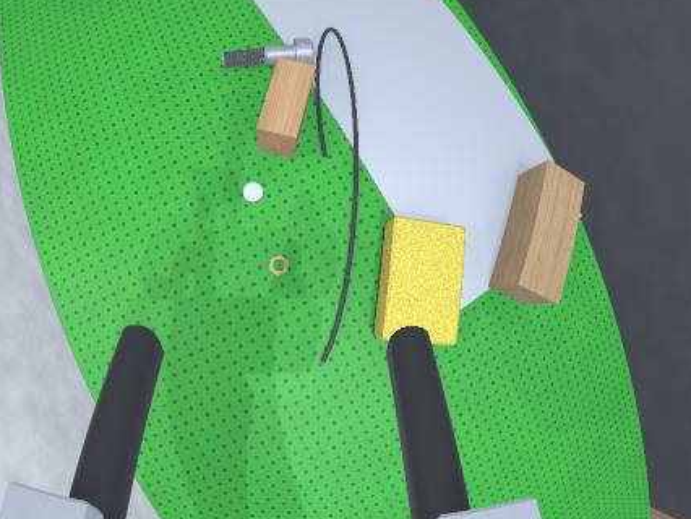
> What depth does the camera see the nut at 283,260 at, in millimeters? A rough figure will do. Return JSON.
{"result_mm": 347}
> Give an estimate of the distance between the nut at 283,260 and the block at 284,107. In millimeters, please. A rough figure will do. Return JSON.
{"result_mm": 130}
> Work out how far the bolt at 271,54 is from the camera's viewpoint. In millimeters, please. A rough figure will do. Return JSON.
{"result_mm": 344}
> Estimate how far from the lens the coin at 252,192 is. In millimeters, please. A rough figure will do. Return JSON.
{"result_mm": 353}
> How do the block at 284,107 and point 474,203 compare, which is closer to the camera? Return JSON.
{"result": "block at 284,107"}
